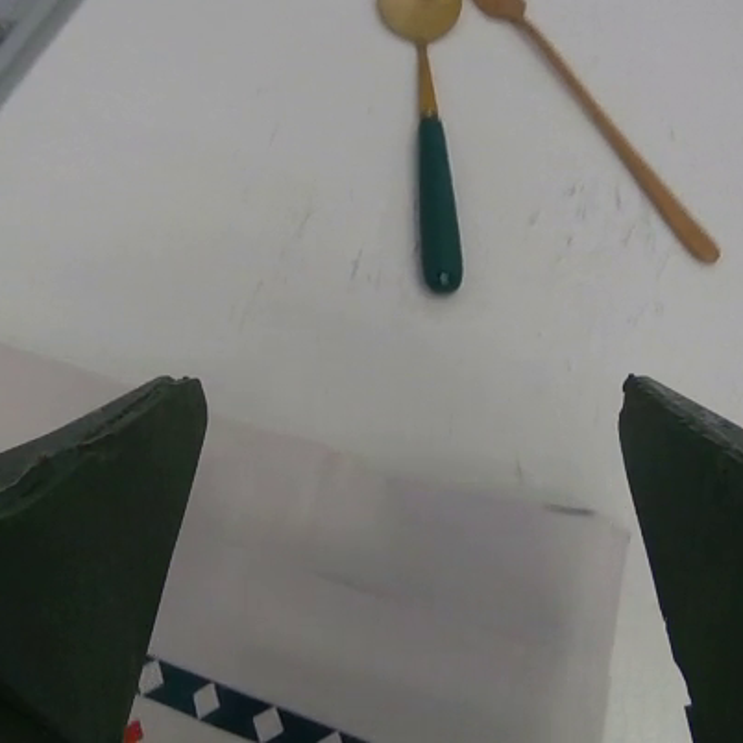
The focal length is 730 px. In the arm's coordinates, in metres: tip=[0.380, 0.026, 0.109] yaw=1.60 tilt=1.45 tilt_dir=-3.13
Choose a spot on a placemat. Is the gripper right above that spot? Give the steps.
Placemat: pixel (405, 597)
Where the gripper would land: (388, 521)
Error right in the picture ≈ 0.006 m
Error up in the picture ≈ -0.022 m
Picture right, in the arm's axes = (cos(yaw), sin(yaw)) = (cos(1.60), sin(1.60)) = (-0.029, 1.000)
Picture up, in the arm's axes = (-sin(yaw), cos(yaw)) = (-1.000, -0.029)
Move = error right × picture right + error up × picture up = 0.006 × (-0.029, 1.000) + (-0.022) × (-1.000, -0.029) = (0.022, 0.007) m
Goal = tip + move = (0.380, 0.026) + (0.022, 0.007) = (0.402, 0.033) m
Distance to move = √(0.022² + 0.007²) = 0.023 m
Lined up (within 0.02 m)? 0.023 ≥ 0.02, so no
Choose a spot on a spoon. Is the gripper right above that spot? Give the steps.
Spoon: pixel (427, 133)
Where the gripper would land: (388, 521)
Error right in the picture ≈ 0.014 m
Error up in the picture ≈ 0.157 m
Picture right, in the arm's axes = (cos(yaw), sin(yaw)) = (cos(1.60), sin(1.60)) = (-0.029, 1.000)
Picture up, in the arm's axes = (-sin(yaw), cos(yaw)) = (-1.000, -0.029)
Move = error right × picture right + error up × picture up = 0.014 × (-0.029, 1.000) + 0.157 × (-1.000, -0.029) = (-0.157, 0.009) m
Goal = tip + move = (0.380, 0.026) + (-0.157, 0.009) = (0.223, 0.035) m
Distance to move = √((-0.157)² + 0.009²) = 0.157 m
Lined up (within 0.02 m)? 0.157 ≥ 0.02, so no
